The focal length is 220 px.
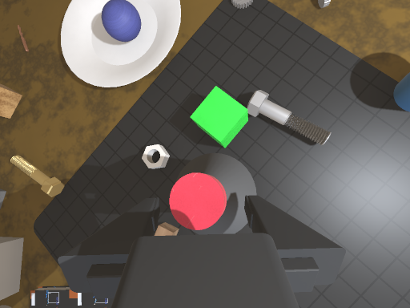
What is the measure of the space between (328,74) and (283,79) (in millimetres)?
58

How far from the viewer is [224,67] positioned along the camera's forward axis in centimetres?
33.0

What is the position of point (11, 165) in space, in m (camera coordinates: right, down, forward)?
(-0.339, 0.020, 0.387)

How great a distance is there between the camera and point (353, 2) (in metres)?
0.306

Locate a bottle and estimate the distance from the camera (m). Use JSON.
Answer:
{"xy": [207, 196], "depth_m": 0.117}

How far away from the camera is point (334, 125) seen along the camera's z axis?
11.43 inches

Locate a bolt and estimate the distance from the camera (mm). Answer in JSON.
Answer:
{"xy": [285, 117], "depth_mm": 280}

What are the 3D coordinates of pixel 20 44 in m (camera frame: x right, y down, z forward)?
(-0.349, -0.207, 0.418)

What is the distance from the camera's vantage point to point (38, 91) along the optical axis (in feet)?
1.297

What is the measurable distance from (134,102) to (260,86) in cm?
19.5

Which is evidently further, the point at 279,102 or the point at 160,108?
the point at 160,108

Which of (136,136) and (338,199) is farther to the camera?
(136,136)

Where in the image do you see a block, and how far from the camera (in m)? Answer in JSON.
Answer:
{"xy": [220, 116], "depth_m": 0.270}

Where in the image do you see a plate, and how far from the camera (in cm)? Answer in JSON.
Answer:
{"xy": [112, 54], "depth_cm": 36.7}

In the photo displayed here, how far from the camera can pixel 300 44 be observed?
1.024 ft

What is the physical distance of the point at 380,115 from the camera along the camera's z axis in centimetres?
28.1

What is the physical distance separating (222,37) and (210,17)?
0.041 m

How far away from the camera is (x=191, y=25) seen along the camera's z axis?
0.351 m

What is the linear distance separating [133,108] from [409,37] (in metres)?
0.392

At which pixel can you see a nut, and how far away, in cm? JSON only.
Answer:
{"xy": [151, 153], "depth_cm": 32.7}

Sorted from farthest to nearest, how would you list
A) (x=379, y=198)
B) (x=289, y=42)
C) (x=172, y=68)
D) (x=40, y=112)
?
(x=40, y=112) > (x=172, y=68) > (x=289, y=42) > (x=379, y=198)

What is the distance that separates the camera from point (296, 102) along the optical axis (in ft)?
0.995

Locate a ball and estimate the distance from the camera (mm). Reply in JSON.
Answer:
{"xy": [121, 20], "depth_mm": 314}
